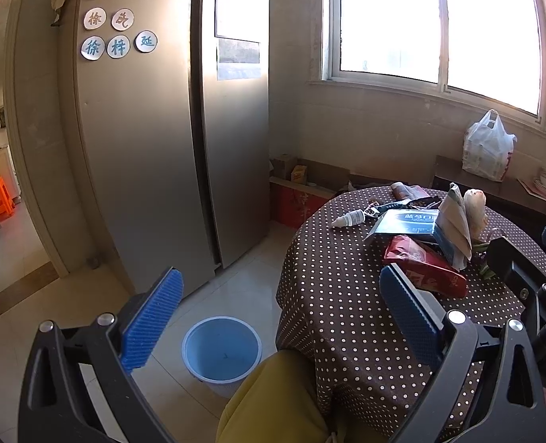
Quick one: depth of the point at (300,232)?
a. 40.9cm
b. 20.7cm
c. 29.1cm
a
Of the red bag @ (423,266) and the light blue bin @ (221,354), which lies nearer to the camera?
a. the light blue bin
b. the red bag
b
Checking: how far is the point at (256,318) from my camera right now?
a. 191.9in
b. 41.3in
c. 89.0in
b
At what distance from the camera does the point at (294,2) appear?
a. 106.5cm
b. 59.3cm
a
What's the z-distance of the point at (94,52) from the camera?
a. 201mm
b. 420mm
b
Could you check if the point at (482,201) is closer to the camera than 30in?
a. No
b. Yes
b
